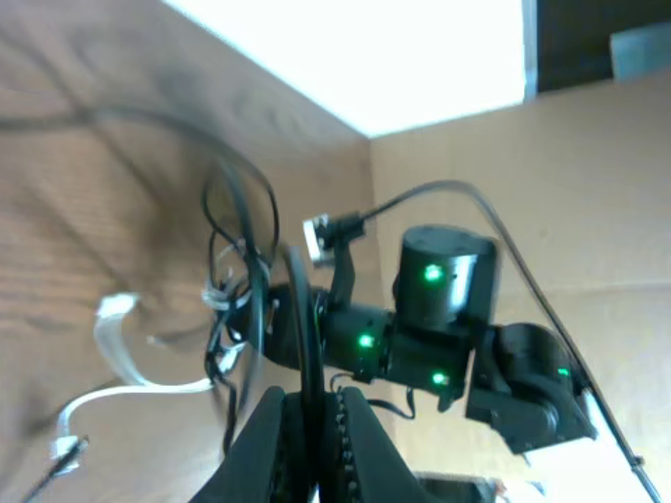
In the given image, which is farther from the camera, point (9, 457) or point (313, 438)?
point (9, 457)

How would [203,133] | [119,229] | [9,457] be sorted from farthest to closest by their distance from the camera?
[203,133] > [119,229] > [9,457]

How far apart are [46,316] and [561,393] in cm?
38.1

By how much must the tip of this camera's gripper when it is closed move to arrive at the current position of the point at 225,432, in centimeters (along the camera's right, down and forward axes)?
(-12.5, 18.0, 43.5)

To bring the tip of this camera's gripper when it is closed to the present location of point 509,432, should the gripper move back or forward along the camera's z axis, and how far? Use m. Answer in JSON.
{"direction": "forward", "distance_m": 0.220}

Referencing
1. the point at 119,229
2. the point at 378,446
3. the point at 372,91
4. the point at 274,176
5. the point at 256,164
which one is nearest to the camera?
the point at 378,446

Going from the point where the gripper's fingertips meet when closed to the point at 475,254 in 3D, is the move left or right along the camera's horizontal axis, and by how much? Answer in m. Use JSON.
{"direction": "right", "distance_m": 0.099}

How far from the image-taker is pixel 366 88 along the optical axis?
0.85 metres

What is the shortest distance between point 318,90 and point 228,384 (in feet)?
1.77

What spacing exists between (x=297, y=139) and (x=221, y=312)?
17.71 inches

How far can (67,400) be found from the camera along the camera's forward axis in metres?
0.35

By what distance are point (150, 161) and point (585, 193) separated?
0.86m

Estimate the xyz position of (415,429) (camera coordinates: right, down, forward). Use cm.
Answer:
(18.9, 42.4, 108.7)

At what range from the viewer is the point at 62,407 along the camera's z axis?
0.35 m

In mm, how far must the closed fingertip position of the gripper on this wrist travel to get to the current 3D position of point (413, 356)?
261

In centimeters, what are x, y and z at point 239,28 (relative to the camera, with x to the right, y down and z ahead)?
(-12.8, -29.7, 59.6)

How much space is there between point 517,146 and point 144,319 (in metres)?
0.86

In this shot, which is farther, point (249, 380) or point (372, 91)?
point (372, 91)

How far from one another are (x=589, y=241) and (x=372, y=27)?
631 millimetres

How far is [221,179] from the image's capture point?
1.870 feet

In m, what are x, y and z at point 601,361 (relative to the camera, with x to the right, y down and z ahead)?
(0.540, 0.223, 0.942)

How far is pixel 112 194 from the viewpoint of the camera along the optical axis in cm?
41.3

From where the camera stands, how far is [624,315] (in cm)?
92.8

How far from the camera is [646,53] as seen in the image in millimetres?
913

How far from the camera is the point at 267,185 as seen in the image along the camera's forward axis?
2.202 ft

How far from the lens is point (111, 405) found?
0.39 m

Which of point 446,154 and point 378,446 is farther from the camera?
point 446,154
